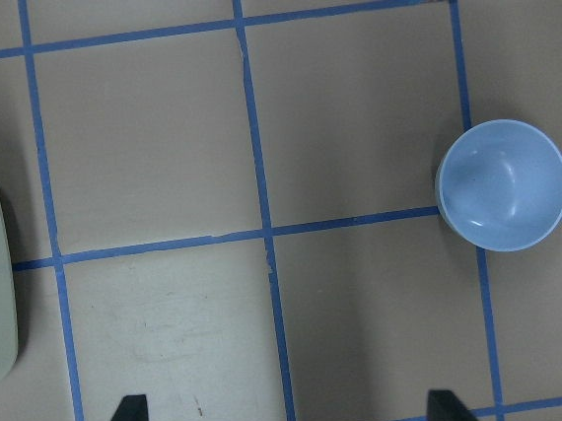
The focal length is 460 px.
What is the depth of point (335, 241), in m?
0.52
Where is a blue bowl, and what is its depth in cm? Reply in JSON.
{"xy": [499, 175], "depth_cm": 51.2}
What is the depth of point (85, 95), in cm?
51.5
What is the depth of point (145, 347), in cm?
52.2
